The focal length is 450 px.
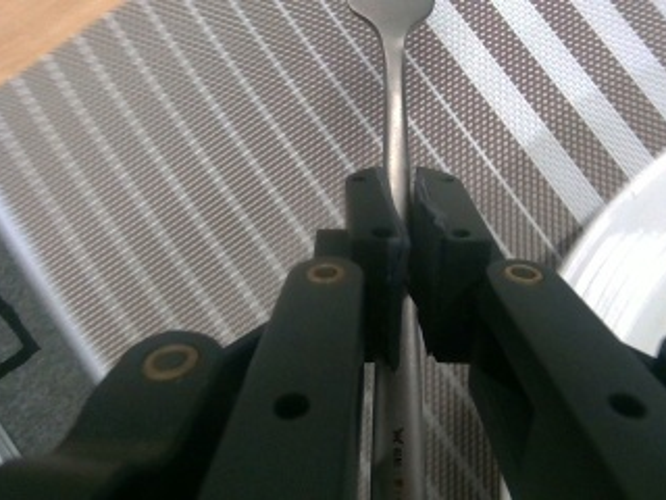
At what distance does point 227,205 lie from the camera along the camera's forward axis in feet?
0.52

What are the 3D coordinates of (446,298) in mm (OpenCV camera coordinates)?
(21, 9, 83)

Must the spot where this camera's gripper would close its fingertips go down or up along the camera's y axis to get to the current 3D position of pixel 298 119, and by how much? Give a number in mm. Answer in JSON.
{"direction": "up", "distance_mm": 41}

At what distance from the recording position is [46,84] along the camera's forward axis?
6.70 inches

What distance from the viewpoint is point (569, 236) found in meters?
0.14

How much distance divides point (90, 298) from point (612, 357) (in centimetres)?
15.7

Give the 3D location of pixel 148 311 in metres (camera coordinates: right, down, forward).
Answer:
(-0.062, 0.021, 0.157)

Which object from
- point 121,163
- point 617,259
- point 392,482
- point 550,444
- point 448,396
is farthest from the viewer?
point 121,163

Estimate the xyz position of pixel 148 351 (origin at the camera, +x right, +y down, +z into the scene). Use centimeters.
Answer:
(-2.7, 1.5, 6.8)

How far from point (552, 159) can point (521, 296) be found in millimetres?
96

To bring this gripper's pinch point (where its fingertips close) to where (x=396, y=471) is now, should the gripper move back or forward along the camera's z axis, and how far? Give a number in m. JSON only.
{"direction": "back", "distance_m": 0.022}

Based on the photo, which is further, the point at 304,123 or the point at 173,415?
the point at 304,123

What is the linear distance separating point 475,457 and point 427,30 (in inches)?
5.67

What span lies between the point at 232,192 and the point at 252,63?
47mm

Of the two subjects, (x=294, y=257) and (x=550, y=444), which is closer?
(x=550, y=444)

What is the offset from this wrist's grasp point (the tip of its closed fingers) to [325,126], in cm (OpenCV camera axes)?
(-1.6, -3.8, 5.0)

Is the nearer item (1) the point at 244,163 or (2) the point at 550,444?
(2) the point at 550,444

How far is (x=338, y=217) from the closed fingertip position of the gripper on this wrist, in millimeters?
48

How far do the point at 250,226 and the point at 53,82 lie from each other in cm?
9.1

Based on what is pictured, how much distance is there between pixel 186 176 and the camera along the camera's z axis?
0.16 m

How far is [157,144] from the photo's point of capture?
6.42 inches

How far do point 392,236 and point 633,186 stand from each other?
69mm

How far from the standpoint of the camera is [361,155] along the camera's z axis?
0.15 m

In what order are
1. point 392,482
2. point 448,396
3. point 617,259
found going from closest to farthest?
point 392,482 < point 617,259 < point 448,396

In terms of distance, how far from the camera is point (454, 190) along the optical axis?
0.10m

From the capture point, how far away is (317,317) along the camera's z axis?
69 mm

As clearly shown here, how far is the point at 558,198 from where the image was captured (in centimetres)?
14.5
